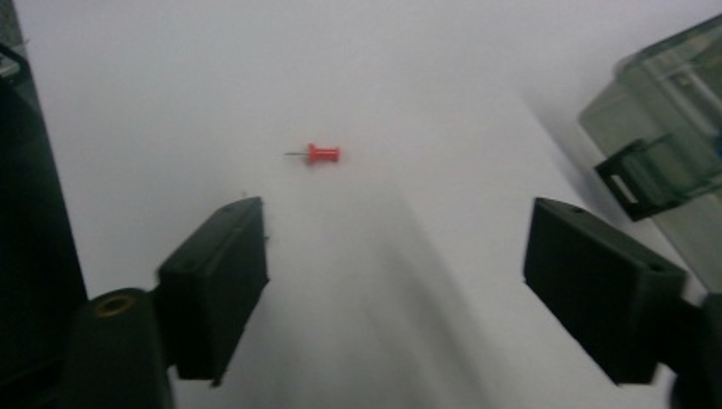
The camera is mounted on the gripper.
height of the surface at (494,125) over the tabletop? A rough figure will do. Approximately 0 millimeters
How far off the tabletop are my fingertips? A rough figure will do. Approximately 38 millimeters
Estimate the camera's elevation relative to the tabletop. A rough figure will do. Approximately 147 millimeters
